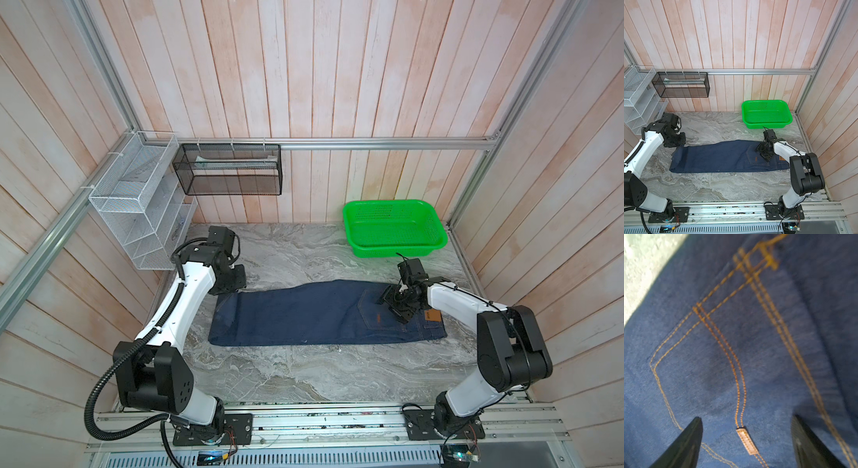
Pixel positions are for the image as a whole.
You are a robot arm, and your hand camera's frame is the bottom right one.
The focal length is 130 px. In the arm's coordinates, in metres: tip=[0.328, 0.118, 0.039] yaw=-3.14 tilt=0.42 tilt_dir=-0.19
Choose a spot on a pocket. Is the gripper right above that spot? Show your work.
Pocket: pixel (699, 365)
Spot straight below the gripper: (750, 410)
Offset right in the image ~ -0.044 m
Offset up in the image ~ 0.029 m
Image right, in the arm's axes = (cos(yaw), sin(yaw)) = (cos(-3.14), sin(-3.14)) = (-1.000, -0.002)
Image up, in the arm's axes = (-sin(yaw), cos(yaw)) = (0.002, -1.000)
Move = offset right * image right + offset up * image up = -0.044 * (-1.000, -0.002) + 0.029 * (0.002, -1.000) = (0.044, -0.029) m
New position = tip + move = (0.328, 0.118) + (0.044, -0.029) = (0.372, 0.089) m
Length of the move = sqrt(0.044**2 + (-0.029)**2) = 0.053 m
Lined up (within 0.02 m)? 0.053 >= 0.02, so no
